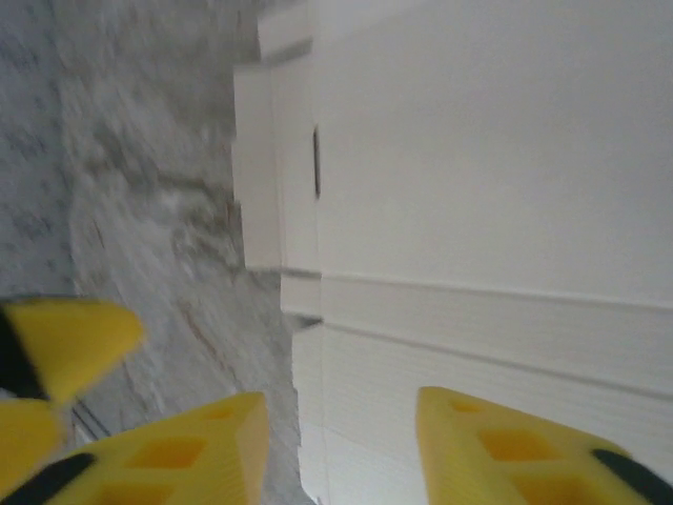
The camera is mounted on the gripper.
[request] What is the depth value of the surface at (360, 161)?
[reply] roughly 0.218 m
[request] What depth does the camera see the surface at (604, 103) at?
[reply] roughly 0.143 m
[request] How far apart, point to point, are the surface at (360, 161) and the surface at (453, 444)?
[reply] roughly 0.171 m
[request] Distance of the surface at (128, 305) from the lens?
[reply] roughly 0.452 m
